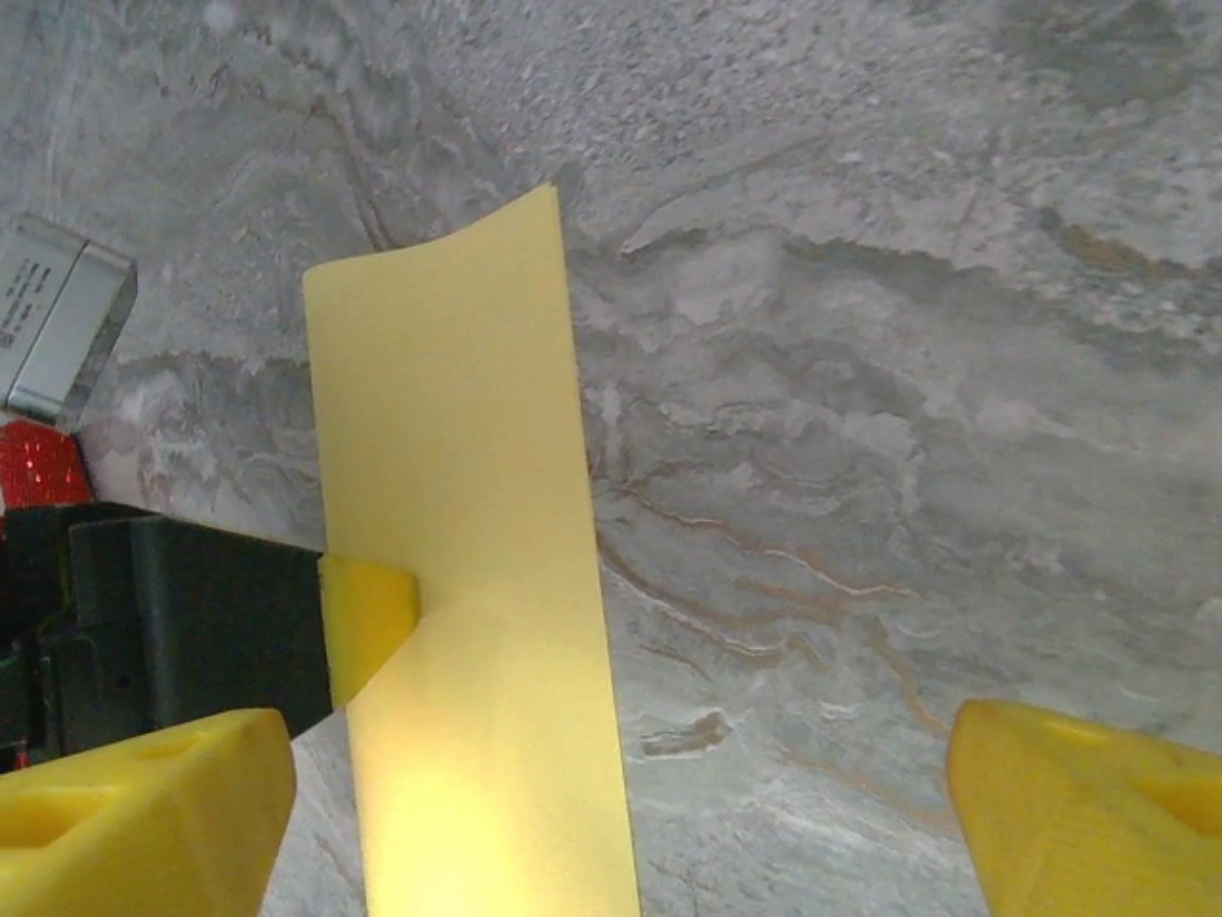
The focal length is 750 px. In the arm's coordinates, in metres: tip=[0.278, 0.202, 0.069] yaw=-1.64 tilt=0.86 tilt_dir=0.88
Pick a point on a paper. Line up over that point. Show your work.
Paper: pixel (451, 447)
Spot straight below the gripper: (826, 660)
Offset right in the image ≈ -0.107 m
Offset up in the image ≈ 0.042 m
Image right, in the arm's axes = (cos(yaw), sin(yaw)) = (cos(-1.64), sin(-1.64)) = (-0.069, -0.998)
Image up, in the arm's axes = (-sin(yaw), cos(yaw)) = (0.998, -0.069)
Move = offset right × image right + offset up × image up = -0.107 × (-0.069, -0.998) + 0.042 × (0.998, -0.069) = (0.049, 0.104) m
Goal = tip + move = (0.278, 0.202) + (0.049, 0.104) = (0.327, 0.306) m
Length of the move = √(0.049² + 0.104²) = 0.115 m
Already lined up (within 0.02 m)? 0.115 ≥ 0.02, so no
